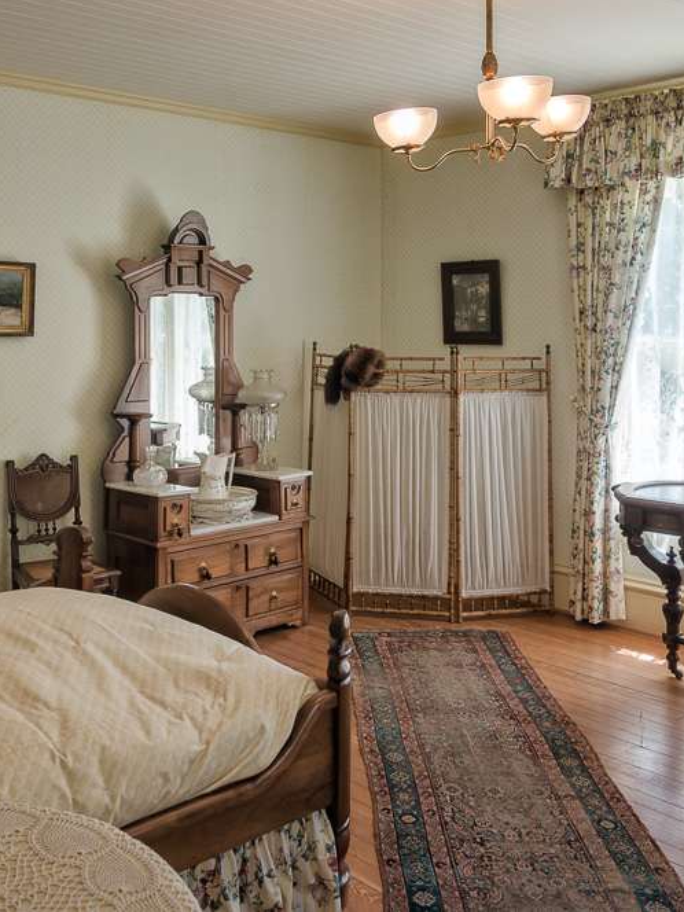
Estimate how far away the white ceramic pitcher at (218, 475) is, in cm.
493.4
